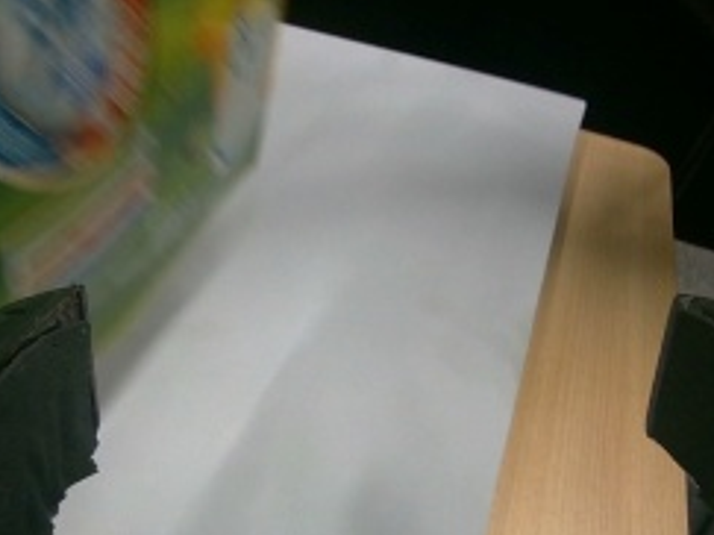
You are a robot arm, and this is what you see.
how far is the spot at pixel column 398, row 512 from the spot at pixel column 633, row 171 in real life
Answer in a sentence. The distance separating the spot at pixel column 633, row 171 and the spot at pixel column 398, row 512 is roughly 35.0 centimetres.
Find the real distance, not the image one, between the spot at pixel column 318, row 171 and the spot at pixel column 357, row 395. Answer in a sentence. distance from the spot at pixel column 318, row 171 to the spot at pixel column 357, row 395 is roughly 15.9 centimetres
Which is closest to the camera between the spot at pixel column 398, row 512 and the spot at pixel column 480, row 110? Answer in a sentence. Checking the spot at pixel column 398, row 512 against the spot at pixel column 480, row 110, the one with less depth is the spot at pixel column 398, row 512.
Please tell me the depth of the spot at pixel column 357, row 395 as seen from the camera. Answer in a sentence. Along the camera's viewing axis, the spot at pixel column 357, row 395 is 23.9 centimetres out.
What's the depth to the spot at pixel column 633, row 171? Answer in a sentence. The range from the camera to the spot at pixel column 633, row 171 is 46.6 centimetres.
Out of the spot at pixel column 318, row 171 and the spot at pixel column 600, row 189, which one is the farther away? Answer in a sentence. Comparing the spot at pixel column 318, row 171 with the spot at pixel column 600, row 189, the object at greater depth is the spot at pixel column 600, row 189.
